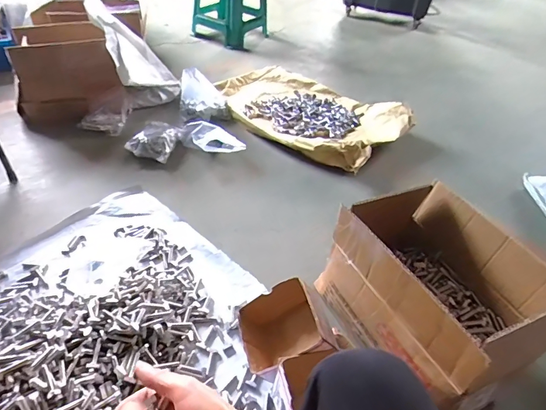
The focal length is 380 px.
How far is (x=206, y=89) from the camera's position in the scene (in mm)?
1363

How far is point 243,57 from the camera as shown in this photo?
1.99 m

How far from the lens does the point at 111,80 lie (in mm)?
1294

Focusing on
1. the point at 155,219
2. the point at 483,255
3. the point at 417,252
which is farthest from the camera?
the point at 155,219

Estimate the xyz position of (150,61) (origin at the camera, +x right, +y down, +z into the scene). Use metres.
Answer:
(-0.480, -0.560, 1.443)

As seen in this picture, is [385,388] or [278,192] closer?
[385,388]

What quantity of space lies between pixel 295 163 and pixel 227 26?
42.74 inches

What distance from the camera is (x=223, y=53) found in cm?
194.9

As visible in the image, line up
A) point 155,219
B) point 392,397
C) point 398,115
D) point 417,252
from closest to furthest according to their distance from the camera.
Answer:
point 392,397 < point 417,252 < point 155,219 < point 398,115

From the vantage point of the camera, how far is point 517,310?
717mm

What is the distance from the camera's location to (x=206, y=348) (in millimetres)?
745

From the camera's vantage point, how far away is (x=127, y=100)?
138.4cm

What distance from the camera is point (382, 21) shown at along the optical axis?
2496mm

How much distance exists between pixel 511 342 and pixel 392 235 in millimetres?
309

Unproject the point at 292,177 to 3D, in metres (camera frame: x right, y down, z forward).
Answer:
(0.059, -0.089, 1.215)

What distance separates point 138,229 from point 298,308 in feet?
1.57

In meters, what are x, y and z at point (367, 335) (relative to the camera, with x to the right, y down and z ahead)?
(0.176, 0.246, 0.731)

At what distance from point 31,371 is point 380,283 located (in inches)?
23.83

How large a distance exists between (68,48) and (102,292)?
34.73 inches

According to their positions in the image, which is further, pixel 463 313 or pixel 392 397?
pixel 463 313

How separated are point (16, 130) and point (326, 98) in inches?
46.33

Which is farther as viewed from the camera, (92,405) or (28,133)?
(28,133)

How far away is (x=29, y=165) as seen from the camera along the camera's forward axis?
1118 mm
